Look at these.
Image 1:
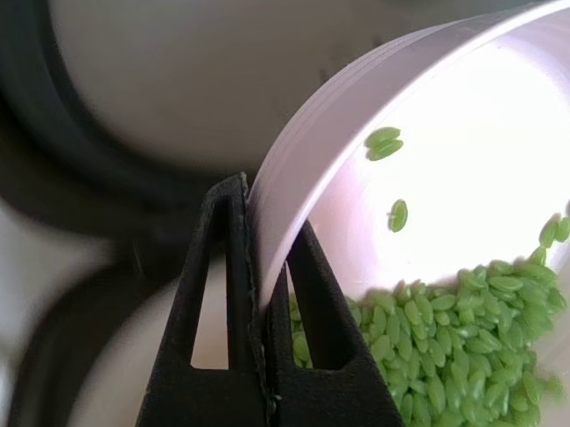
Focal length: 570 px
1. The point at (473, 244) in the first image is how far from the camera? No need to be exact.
18cm
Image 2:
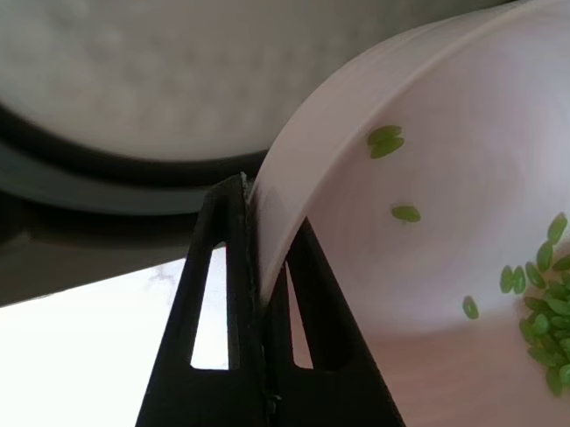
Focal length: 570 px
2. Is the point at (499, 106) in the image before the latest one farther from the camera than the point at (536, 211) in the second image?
no
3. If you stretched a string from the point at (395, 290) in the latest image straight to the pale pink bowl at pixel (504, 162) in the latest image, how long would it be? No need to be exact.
5cm
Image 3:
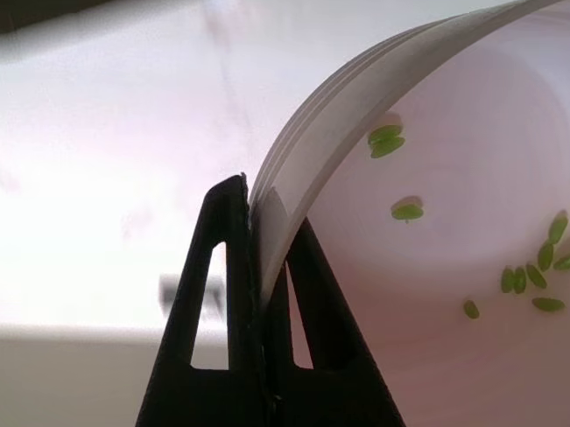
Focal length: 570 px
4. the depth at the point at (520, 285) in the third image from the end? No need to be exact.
18cm
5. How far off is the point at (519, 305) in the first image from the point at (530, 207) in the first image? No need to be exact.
3cm
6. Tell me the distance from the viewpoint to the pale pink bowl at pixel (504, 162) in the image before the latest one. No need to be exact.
18cm
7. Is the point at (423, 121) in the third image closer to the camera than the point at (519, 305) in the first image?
yes
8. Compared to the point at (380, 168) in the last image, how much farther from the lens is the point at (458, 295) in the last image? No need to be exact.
3cm
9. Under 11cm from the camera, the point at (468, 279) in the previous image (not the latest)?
no
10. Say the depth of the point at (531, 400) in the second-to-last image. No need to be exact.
19cm
